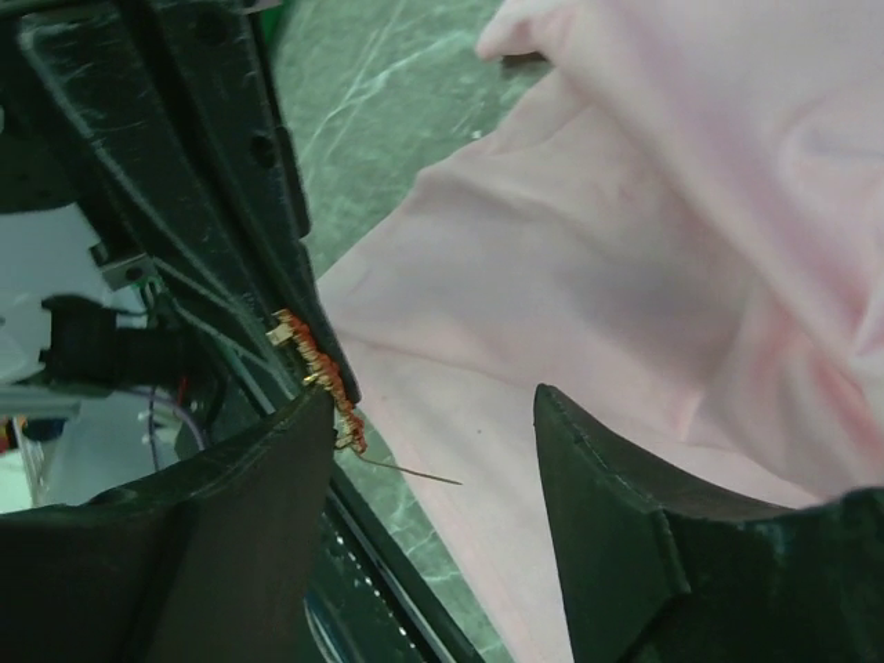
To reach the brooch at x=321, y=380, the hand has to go left.
